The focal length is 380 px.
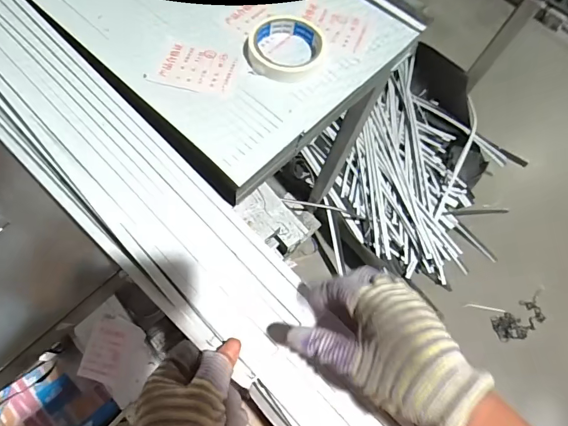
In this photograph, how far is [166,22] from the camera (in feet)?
1.585

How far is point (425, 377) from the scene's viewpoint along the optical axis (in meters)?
0.250

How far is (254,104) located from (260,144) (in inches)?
2.16

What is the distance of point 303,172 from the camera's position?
4.691 feet

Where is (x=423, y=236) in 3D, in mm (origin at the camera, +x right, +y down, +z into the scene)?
(476, 80, 1370)

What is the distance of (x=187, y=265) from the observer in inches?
13.62

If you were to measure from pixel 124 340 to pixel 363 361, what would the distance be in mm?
624

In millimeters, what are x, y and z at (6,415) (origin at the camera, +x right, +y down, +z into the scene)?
(-562, 410, 713)

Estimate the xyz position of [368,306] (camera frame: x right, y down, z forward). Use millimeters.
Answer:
(60, 68, 282)

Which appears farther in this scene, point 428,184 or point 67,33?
point 428,184

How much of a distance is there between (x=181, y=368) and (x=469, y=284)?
1.318 m

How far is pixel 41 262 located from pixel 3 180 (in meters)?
0.118

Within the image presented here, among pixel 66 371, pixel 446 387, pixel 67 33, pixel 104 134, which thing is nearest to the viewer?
pixel 446 387

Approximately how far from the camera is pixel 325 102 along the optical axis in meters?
0.454

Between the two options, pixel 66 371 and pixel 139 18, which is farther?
pixel 66 371

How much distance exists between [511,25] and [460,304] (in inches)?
35.58

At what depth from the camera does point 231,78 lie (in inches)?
17.48

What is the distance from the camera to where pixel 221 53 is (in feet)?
1.514

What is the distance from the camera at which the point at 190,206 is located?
0.374 meters

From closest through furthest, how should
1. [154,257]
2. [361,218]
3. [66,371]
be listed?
1. [154,257]
2. [66,371]
3. [361,218]

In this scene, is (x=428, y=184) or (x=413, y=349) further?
(x=428, y=184)

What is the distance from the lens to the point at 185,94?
429mm

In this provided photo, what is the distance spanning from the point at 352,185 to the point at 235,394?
1.157 m
